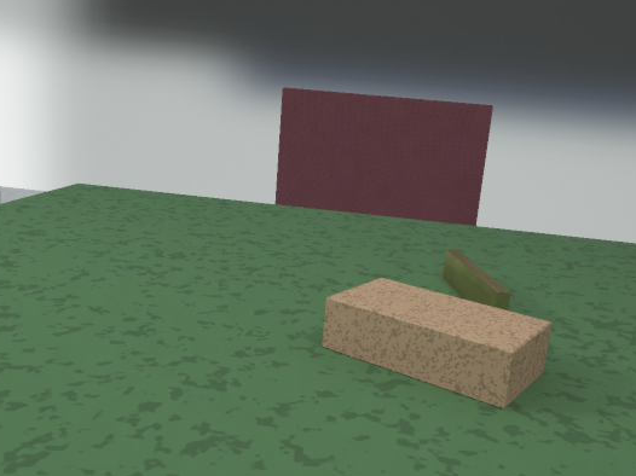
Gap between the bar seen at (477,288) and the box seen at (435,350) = 5 cm
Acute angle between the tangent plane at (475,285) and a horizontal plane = 89 degrees
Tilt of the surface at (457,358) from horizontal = 90 degrees
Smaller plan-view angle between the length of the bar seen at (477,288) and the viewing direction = 7 degrees
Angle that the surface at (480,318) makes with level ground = 0 degrees
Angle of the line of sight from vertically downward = 77 degrees
